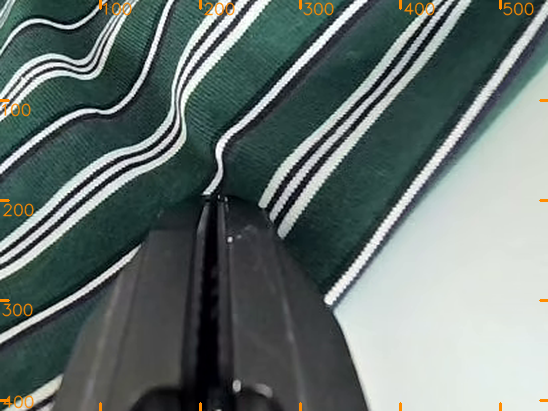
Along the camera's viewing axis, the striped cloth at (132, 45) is 4.2 in out.
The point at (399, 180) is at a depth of 3.6 in.
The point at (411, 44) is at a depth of 3.6 in.
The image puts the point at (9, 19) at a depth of 5.1 in.
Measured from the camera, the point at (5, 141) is 4.0 in away.
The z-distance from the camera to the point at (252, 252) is 2.7 in.
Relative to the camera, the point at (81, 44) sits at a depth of 4.6 in.
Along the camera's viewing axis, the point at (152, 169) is 3.9 in out.
